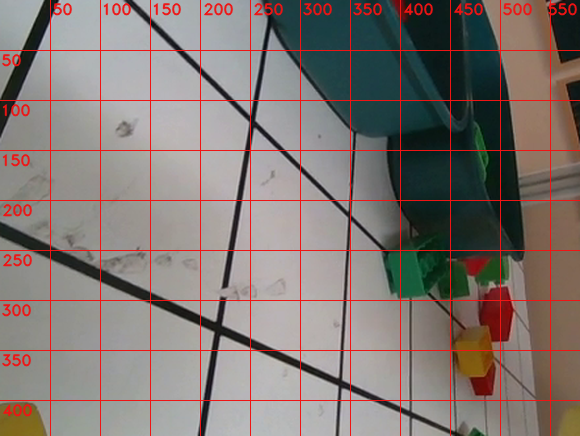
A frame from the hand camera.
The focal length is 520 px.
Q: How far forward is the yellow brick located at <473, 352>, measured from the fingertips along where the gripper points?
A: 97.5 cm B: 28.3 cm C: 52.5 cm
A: B
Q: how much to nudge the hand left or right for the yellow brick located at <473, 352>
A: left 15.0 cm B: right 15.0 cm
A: B
